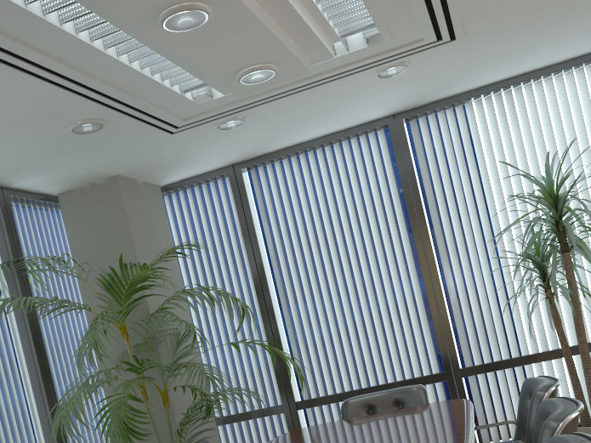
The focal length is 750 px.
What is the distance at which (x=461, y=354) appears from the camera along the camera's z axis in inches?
256

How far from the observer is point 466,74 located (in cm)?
601

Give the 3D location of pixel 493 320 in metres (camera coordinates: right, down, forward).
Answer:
(1.71, 0.85, 6.43)

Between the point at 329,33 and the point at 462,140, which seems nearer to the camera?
the point at 329,33

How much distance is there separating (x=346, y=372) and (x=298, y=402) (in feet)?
1.73

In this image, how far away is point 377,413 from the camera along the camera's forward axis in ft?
16.3

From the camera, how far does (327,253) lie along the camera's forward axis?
22.4 ft

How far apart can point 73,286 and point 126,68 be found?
306cm

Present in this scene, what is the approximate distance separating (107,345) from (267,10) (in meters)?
3.62

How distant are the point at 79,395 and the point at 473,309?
343 cm

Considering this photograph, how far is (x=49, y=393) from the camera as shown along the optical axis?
570 cm

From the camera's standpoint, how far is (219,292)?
510 centimetres

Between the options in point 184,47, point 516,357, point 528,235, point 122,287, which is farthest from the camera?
point 516,357

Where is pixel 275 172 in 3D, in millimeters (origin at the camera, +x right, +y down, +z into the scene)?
(-190, -446, 7096)

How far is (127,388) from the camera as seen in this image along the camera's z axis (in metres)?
4.66

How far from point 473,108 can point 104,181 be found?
317 cm

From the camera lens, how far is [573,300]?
5.39 meters

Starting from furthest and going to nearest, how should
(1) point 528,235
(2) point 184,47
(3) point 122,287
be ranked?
(1) point 528,235, (3) point 122,287, (2) point 184,47

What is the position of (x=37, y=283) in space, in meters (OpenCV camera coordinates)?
(-2.12, 0.51, 6.16)

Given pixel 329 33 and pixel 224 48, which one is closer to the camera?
pixel 224 48

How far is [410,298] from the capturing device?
6611 mm

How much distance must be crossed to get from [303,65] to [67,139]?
182 centimetres

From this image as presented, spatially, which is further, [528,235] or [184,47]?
[528,235]
